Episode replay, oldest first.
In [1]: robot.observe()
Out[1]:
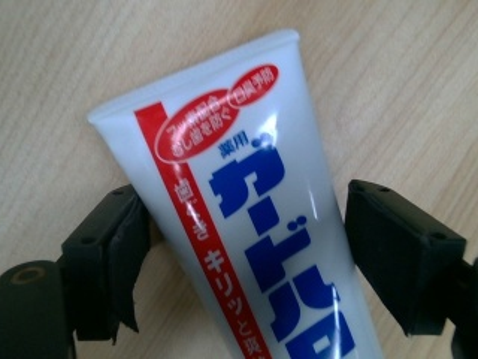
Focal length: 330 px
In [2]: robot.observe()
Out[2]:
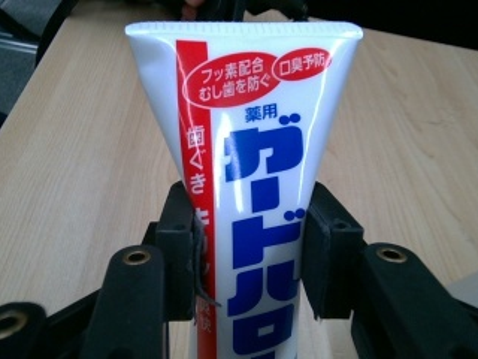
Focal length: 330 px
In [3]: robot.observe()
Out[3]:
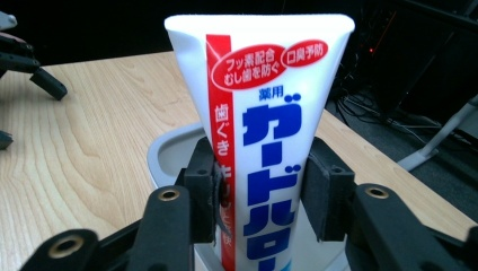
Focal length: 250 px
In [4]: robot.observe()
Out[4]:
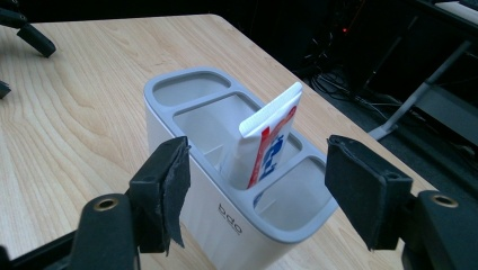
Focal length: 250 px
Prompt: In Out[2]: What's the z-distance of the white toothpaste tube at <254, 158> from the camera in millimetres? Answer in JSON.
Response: {"result_mm": 76}

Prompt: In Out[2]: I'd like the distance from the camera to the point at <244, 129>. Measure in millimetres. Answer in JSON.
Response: {"result_mm": 74}

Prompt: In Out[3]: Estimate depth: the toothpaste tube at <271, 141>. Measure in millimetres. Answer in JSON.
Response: {"result_mm": 77}

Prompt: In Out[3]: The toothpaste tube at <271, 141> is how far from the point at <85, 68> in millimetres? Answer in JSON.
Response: {"result_mm": 424}

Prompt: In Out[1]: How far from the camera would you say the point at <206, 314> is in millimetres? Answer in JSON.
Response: {"result_mm": 113}

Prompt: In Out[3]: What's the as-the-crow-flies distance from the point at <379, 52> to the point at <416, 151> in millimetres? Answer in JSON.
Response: {"result_mm": 777}

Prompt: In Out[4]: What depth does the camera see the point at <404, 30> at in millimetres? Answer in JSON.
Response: {"result_mm": 1532}

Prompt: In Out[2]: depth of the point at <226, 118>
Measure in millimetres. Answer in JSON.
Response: {"result_mm": 72}

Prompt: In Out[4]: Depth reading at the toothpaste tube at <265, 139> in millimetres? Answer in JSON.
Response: {"result_mm": 128}

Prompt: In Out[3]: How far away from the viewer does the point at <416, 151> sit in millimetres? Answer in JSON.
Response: {"result_mm": 1500}

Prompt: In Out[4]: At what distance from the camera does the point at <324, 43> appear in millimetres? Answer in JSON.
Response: {"result_mm": 1772}

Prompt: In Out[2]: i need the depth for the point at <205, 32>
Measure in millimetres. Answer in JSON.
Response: {"result_mm": 66}

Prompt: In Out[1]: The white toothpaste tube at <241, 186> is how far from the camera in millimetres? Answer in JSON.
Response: {"result_mm": 76}

